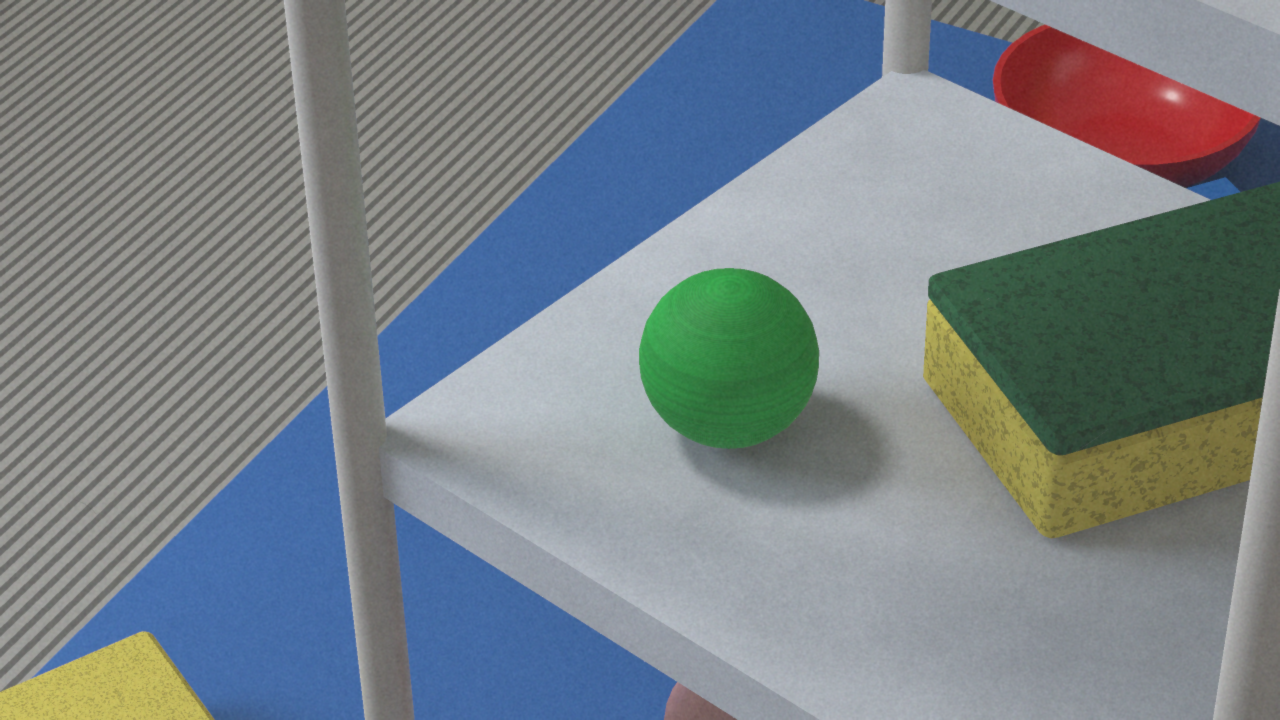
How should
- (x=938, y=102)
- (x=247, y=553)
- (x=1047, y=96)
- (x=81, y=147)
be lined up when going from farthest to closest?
(x=81, y=147)
(x=1047, y=96)
(x=247, y=553)
(x=938, y=102)

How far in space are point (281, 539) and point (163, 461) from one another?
106.4cm

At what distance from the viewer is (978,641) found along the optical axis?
643mm

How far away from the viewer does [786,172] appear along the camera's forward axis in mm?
781

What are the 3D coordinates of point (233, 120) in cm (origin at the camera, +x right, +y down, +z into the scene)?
(-33.3, -19.6, 237.6)

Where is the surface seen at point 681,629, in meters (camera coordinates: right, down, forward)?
(0.009, 0.060, 0.647)

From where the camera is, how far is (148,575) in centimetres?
99.4

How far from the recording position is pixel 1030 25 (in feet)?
8.084

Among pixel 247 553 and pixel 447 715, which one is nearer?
pixel 447 715

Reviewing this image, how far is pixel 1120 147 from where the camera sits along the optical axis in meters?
1.172

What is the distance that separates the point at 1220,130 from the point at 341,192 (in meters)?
0.604

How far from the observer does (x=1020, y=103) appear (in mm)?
1177

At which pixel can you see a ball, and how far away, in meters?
(729,358), 0.666 meters

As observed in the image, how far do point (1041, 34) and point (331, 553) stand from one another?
15.11 inches

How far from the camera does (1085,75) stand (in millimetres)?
1197

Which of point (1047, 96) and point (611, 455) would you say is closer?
point (611, 455)

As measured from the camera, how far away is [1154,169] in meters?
1.113

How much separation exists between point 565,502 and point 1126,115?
569 millimetres
